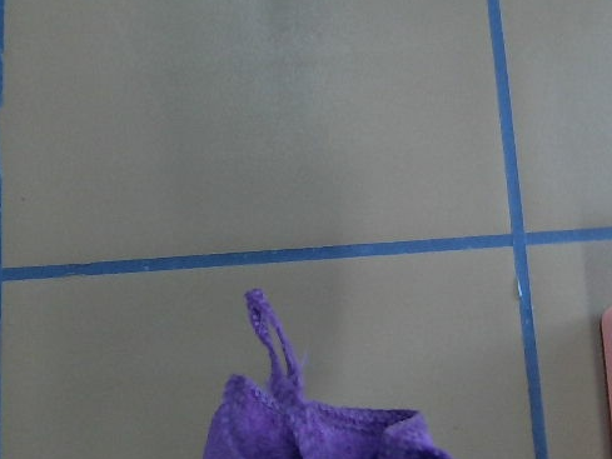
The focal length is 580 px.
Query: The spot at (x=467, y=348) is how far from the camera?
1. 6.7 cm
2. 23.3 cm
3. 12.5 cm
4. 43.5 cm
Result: 4
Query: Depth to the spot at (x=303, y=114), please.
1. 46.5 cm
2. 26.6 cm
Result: 1
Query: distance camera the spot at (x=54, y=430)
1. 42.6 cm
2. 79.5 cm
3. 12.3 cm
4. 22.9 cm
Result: 1
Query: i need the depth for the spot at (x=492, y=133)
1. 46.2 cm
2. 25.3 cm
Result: 1
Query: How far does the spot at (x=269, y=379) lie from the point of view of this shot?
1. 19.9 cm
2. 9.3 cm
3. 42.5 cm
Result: 3
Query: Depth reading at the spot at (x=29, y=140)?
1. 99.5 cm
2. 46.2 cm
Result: 2
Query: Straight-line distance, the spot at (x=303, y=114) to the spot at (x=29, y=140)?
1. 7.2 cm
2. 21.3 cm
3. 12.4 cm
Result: 2
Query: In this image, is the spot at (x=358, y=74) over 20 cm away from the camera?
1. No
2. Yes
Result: 2
